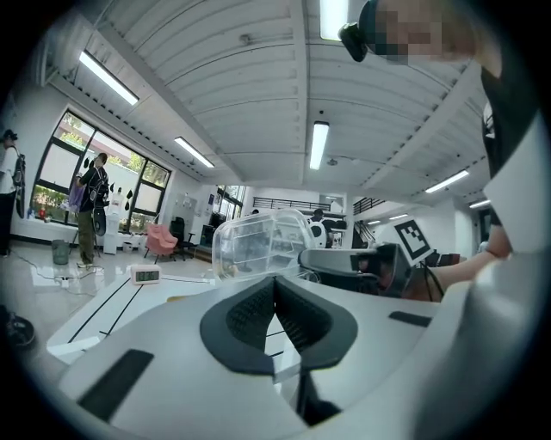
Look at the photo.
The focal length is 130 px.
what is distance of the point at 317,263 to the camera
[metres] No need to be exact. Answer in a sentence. Looking through the camera, the point at 317,263 is about 0.16 metres away.
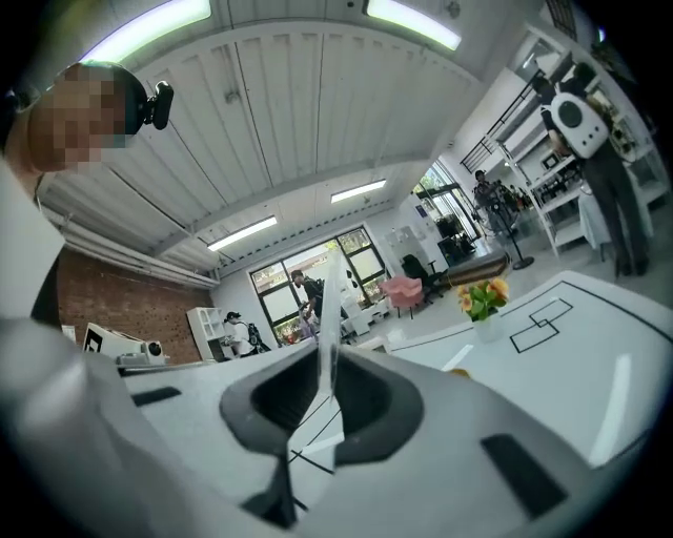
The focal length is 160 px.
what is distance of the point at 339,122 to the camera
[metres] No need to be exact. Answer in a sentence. Looking through the camera, the point at 339,122 is about 1.57 metres away.
